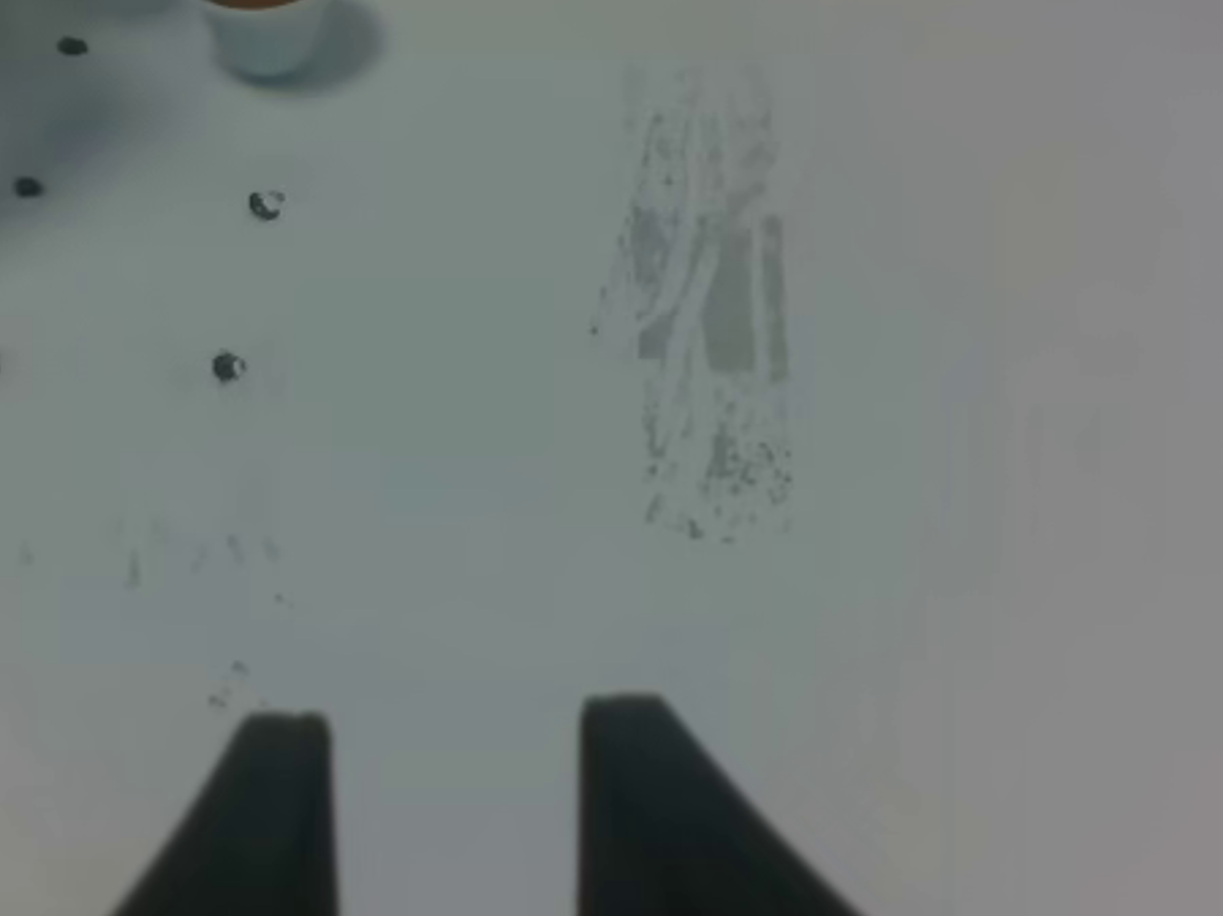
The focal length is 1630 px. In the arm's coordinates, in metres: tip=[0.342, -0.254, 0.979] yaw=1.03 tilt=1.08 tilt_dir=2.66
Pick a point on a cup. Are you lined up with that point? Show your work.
Cup: pixel (262, 44)
Going straight down, the gripper lands: below the picture
Error right in the picture ≈ -0.068 m
Error up in the picture ≈ 0.374 m
Picture right, in the arm's axes = (cos(yaw), sin(yaw)) = (cos(1.03), sin(1.03)) = (0.515, 0.857)
Picture up, in the arm's axes = (-sin(yaw), cos(yaw)) = (-0.857, 0.515)
Move = error right × picture right + error up × picture up = -0.068 × (0.515, 0.857) + 0.374 × (-0.857, 0.515) = (-0.356, 0.134) m
Goal = tip + move = (0.342, -0.254) + (-0.356, 0.134) = (-0.014, -0.120) m
Distance to move = √((-0.356)² + 0.134²) = 0.380 m
Lined up (within 0.02 m)? 0.380 ≥ 0.02, so no
